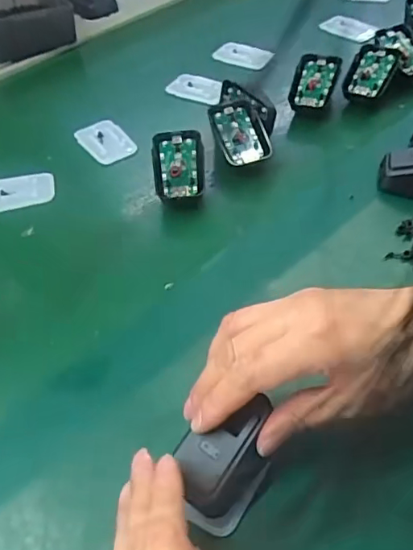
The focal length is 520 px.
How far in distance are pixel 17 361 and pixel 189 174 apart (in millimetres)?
209

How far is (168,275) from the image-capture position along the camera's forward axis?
1.330ft

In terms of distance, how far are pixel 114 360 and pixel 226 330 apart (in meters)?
0.11

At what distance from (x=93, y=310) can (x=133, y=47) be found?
0.41 meters

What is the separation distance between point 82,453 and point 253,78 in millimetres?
483

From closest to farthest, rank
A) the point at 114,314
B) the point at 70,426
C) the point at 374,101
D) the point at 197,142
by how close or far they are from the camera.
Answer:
the point at 70,426 → the point at 114,314 → the point at 197,142 → the point at 374,101

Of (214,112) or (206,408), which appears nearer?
(206,408)

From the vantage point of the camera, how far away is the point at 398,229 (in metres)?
0.42

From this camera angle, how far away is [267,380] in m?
0.24

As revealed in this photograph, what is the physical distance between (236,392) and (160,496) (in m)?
0.06

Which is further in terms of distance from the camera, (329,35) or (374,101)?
(329,35)

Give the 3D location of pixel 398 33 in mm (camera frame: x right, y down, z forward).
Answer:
(210, -264, 576)

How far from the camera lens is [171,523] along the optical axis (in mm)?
216

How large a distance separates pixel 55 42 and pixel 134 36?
98mm

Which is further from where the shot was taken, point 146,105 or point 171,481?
point 146,105

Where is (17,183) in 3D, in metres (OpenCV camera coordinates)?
(-0.176, -0.085, 0.478)

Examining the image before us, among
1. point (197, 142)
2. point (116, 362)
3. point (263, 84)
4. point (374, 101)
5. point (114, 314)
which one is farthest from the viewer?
point (263, 84)

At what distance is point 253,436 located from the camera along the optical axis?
0.27 meters

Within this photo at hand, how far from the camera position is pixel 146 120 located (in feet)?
2.17

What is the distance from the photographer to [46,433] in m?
0.31

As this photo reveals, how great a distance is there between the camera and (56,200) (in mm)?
471

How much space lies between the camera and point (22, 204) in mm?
464

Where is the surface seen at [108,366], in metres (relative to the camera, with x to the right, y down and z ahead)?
(-0.066, 0.062, 0.342)
